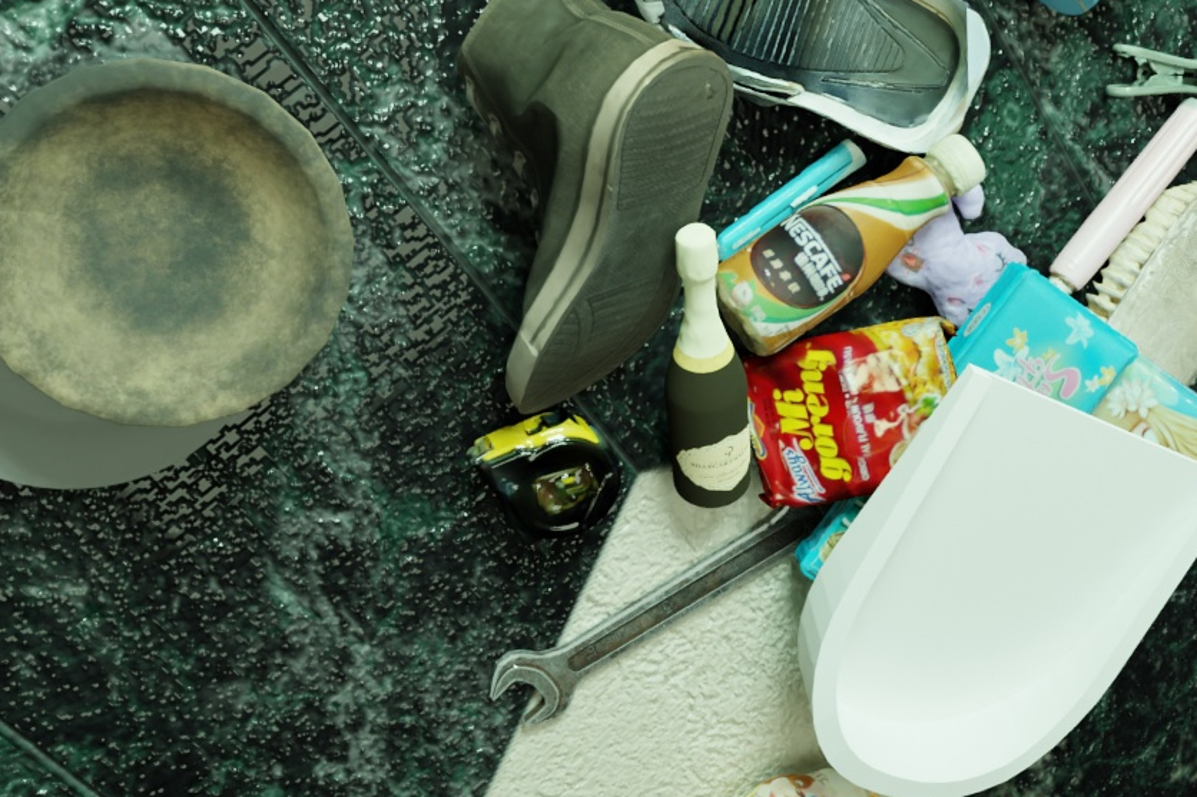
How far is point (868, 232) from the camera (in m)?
0.71
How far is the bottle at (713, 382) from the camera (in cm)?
70.5
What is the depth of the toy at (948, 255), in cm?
79.2
